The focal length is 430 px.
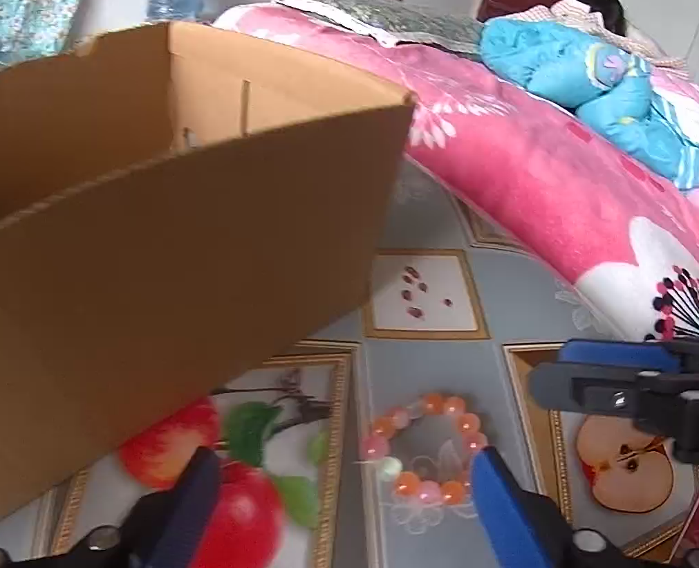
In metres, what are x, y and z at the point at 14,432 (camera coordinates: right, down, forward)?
(-0.104, 0.041, 0.095)

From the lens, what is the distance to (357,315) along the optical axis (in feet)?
0.705

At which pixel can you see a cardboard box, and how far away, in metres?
(85, 306), 0.095 metres

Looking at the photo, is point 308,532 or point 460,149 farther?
point 460,149

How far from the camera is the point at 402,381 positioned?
19.0 cm

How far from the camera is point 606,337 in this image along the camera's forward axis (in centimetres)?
22.5

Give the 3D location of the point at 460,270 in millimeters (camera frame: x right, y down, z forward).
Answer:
(66, -9, 250)

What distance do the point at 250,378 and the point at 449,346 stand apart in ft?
0.324

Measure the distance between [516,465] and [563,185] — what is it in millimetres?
258

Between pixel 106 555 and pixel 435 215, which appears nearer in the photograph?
pixel 106 555

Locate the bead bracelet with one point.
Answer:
(426, 447)

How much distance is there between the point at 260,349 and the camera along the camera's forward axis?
17.4 cm

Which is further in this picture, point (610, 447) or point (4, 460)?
point (610, 447)

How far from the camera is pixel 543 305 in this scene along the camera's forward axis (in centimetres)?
23.6

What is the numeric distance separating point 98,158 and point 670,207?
22.58 inches

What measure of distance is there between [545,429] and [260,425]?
133 mm

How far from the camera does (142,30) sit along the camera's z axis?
230 millimetres

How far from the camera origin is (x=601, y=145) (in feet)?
1.571

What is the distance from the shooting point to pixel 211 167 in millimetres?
100
